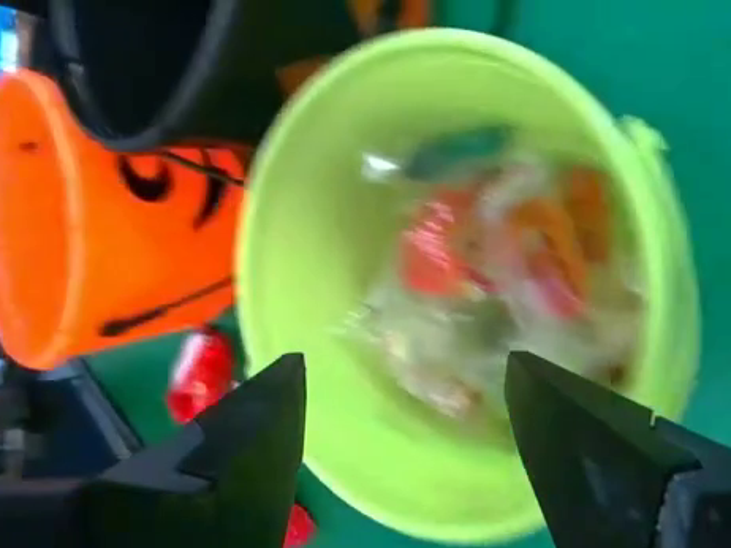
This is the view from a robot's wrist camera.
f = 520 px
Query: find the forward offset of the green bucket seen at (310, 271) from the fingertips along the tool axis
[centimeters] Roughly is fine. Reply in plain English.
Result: Along the tool axis, the green bucket seen at (310, 271) sits beyond the tool tip by 11 centimetres.
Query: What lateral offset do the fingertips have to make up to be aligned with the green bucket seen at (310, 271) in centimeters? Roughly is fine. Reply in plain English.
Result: The TCP must translate sideways to align with the green bucket seen at (310, 271), by 3 centimetres left.
